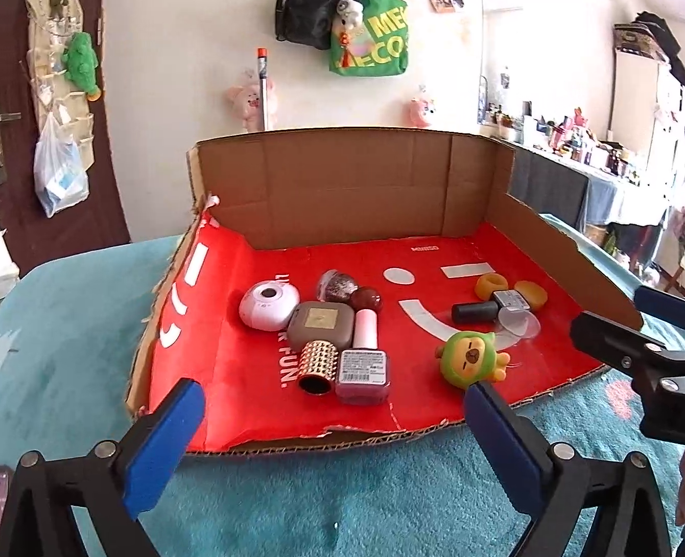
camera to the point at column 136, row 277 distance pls 319 millimeters
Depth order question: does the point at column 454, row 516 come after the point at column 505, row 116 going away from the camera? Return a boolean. false
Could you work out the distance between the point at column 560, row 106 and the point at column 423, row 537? 2222 millimeters
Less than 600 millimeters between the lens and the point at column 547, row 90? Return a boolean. false
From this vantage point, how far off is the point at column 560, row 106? 1408 millimeters
